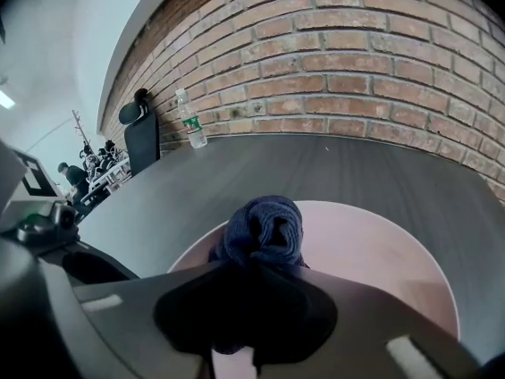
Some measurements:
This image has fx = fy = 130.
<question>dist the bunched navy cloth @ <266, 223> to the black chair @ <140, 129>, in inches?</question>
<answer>36.8 in.</answer>
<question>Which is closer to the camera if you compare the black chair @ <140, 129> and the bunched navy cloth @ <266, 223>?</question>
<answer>The bunched navy cloth.</answer>
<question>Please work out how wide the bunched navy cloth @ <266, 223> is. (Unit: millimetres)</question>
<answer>62 mm.</answer>
